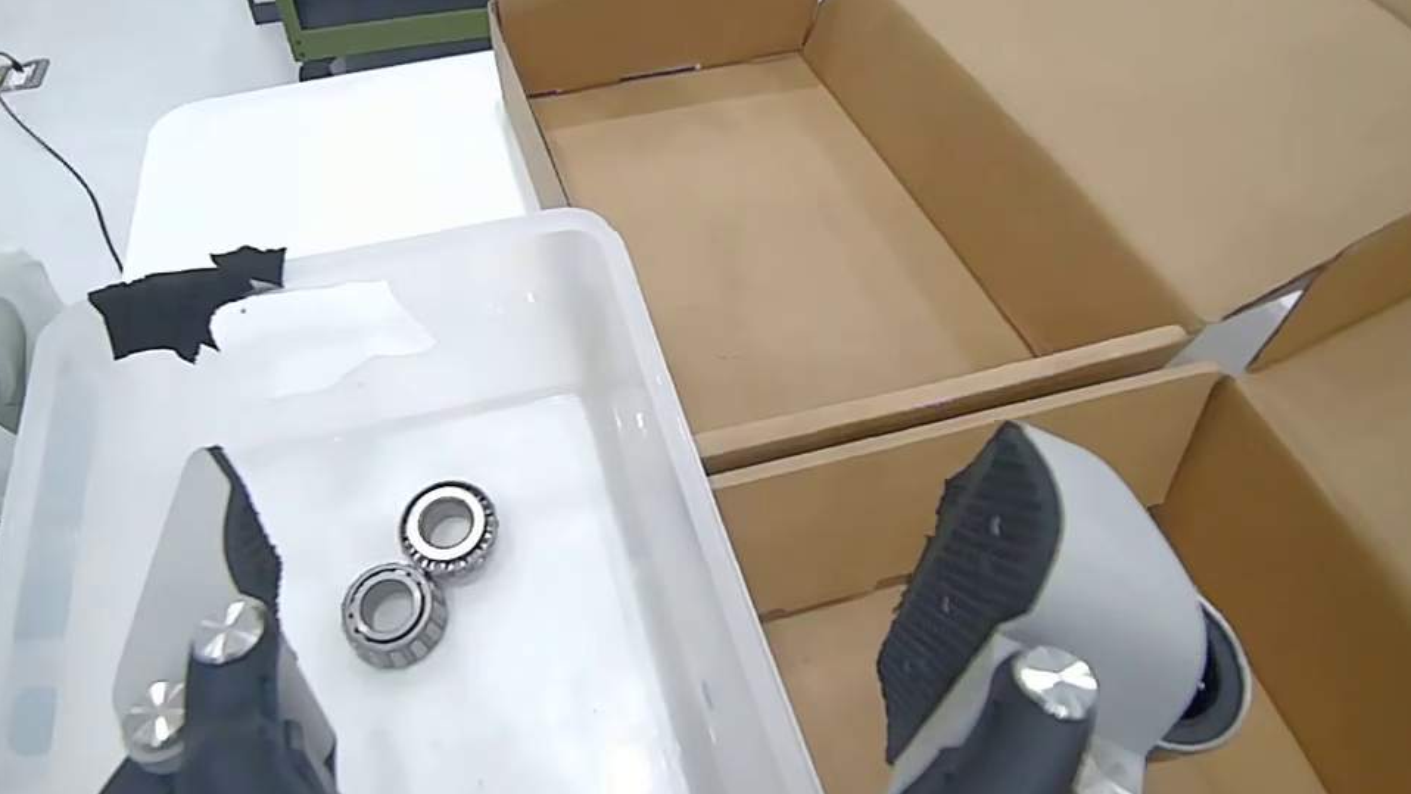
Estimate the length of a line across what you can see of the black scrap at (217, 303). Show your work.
Real size ≈ 6.3 cm
Edge pixels: (108, 336), (282, 285)
Size in pixels = √((282 − 108)² + (336 − 285)²) = 181 px
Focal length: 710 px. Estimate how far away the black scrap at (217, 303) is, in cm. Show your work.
Depth = focal length × real size / size in pixels = 710 × 6.3 / 181 = 24.7 cm
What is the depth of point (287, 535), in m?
0.29
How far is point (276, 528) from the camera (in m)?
0.29
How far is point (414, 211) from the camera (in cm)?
39.2
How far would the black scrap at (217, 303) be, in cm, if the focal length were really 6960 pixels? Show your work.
Depth = focal length × real size / size in pixels = 6960 × 6.3 / 181 = 242.3 cm
